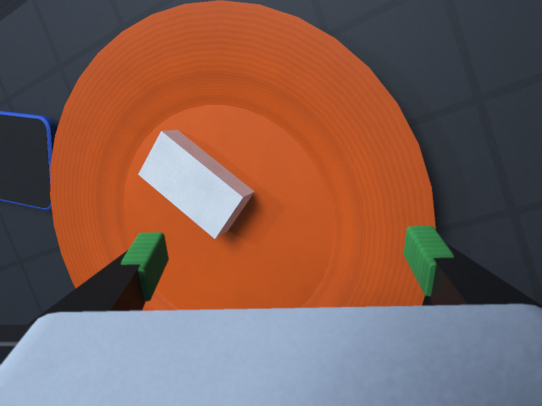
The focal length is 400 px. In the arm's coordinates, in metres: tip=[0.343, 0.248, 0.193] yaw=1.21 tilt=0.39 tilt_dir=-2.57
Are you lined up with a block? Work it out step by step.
Block: at (195, 183)
Spot straight below the gripper: (340, 188)
Error right in the image ≈ -0.083 m
Error up in the image ≈ 0.003 m
Image right, in the arm's axes = (cos(yaw), sin(yaw)) = (cos(1.21), sin(1.21)) = (0.353, 0.936)
Image up, in the arm's axes = (-sin(yaw), cos(yaw)) = (-0.936, 0.353)
Move = error right · image right + error up · image up = -0.083 · (0.353, 0.936) + 0.003 · (-0.936, 0.353) = (-0.032, -0.077) m
Goal = tip + move = (0.343, 0.248) + (-0.032, -0.077) = (0.311, 0.171) m
Length of the move = √((-0.032)² + (-0.077)²) = 0.083 m
Lined up (within 0.02 m)? 0.083 ≥ 0.02, so no
